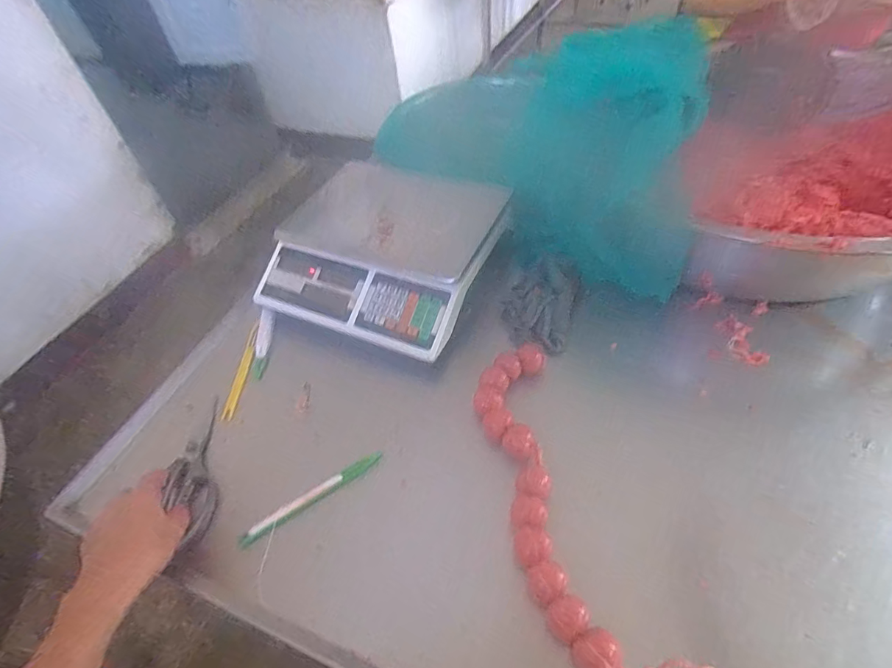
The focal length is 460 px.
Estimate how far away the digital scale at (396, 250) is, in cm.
72.3
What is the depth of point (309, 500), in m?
0.525
